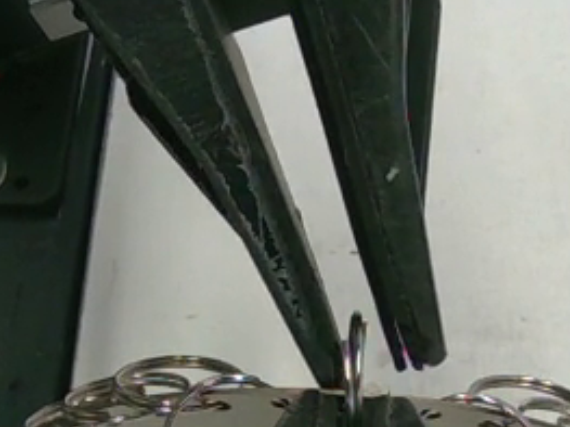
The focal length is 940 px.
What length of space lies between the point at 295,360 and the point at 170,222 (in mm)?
82

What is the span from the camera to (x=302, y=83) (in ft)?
1.430

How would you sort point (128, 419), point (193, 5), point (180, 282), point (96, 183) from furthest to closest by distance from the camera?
point (96, 183) → point (180, 282) → point (128, 419) → point (193, 5)

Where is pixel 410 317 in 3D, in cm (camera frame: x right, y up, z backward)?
(1.9, -1.6, -14.3)

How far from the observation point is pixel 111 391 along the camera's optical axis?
157 mm

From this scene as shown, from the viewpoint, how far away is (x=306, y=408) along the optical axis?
0.131 metres

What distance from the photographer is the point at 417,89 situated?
15.7 cm

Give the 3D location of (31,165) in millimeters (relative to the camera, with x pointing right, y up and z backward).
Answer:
(-103, 19, -399)

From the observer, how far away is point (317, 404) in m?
0.133

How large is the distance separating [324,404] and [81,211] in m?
0.274

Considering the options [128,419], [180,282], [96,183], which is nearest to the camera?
[128,419]

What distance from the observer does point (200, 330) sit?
0.364 m

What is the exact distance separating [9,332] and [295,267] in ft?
0.816

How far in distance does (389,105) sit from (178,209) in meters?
0.271

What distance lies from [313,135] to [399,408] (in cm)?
29.3

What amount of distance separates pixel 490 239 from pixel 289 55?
0.132 m

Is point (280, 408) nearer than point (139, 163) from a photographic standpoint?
Yes

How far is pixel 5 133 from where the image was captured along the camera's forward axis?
0.410 meters

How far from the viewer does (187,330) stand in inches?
14.32

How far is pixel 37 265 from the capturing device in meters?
0.380

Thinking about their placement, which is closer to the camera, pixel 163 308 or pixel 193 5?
pixel 193 5

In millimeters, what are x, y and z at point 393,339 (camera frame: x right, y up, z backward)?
(17, -20, -146)
